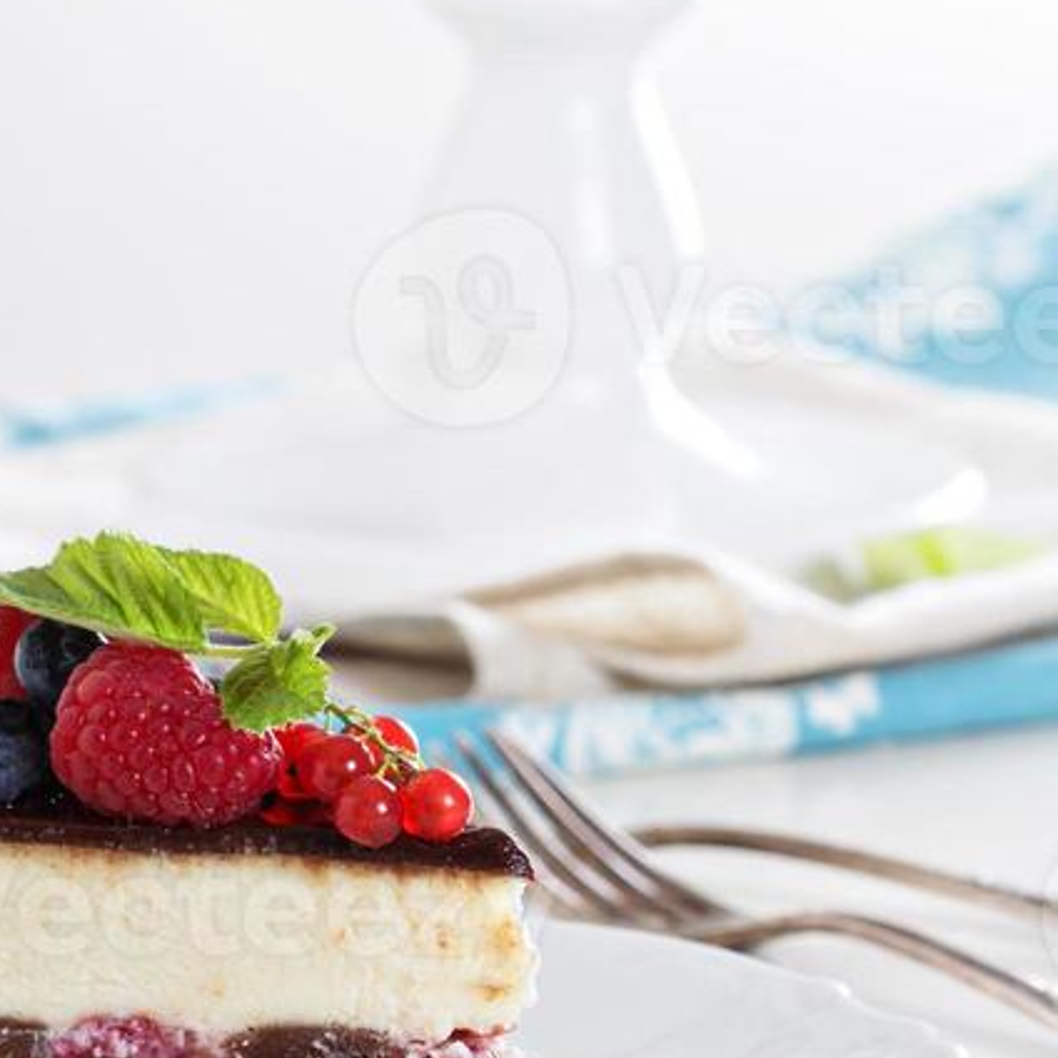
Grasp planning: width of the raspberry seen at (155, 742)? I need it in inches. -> 0.9
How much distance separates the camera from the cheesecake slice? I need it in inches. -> 32.0
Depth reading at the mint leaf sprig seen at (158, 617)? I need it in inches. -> 31.8
